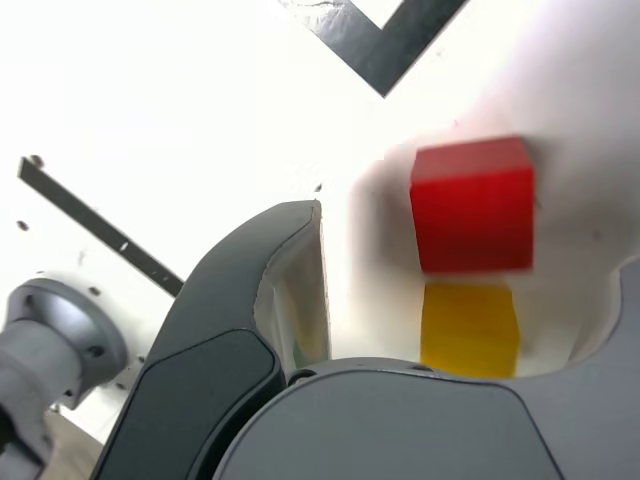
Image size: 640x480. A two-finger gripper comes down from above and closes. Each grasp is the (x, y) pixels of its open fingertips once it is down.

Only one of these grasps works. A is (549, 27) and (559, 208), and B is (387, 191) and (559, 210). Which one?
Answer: B

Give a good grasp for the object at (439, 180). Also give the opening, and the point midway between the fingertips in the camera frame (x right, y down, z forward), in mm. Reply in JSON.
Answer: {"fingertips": [[395, 202], [554, 185]], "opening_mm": 63, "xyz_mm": [64, -19, 163]}

